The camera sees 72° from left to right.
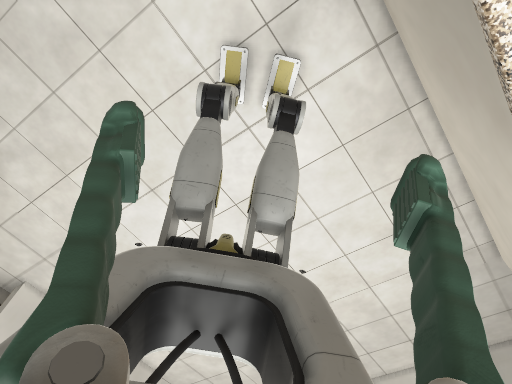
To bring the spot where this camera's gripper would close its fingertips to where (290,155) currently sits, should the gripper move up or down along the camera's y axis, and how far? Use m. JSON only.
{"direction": "up", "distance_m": 0.070}

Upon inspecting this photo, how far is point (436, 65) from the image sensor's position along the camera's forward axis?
101.7cm

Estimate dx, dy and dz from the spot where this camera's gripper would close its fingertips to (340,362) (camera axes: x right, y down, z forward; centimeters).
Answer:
(8.7, 21.1, 22.7)

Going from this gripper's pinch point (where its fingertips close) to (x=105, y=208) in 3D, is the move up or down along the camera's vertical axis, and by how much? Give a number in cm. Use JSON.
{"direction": "down", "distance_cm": 2.2}

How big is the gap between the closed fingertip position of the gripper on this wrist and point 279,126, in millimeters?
752

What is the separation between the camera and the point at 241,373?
2669 mm

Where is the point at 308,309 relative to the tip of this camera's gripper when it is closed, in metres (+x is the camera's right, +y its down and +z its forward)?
(0.064, 0.182, 0.320)

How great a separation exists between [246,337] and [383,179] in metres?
1.283

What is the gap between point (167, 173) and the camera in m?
1.714

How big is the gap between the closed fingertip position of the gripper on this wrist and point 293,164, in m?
0.667

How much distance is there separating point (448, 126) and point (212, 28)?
963 mm

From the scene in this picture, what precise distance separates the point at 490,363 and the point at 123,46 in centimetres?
155.9

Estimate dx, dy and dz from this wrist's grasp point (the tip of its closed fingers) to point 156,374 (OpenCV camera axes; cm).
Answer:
(-14.3, 26.3, 30.2)

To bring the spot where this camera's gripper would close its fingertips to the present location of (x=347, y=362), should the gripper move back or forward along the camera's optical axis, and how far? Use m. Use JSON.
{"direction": "forward", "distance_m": 0.229}

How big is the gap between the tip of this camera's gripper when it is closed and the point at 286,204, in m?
0.615

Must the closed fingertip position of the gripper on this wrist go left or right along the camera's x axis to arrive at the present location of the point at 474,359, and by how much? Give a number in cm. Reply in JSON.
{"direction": "right", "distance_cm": 4.3}

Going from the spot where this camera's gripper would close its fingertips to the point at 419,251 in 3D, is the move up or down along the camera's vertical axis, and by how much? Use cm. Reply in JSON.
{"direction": "down", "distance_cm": 3.9}

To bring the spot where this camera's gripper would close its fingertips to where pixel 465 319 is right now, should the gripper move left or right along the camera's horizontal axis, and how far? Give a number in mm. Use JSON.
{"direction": "right", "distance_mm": 47}

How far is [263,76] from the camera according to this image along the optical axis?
1.428 meters

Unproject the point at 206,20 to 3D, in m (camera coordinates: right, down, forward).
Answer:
(-0.185, -0.640, 1.326)
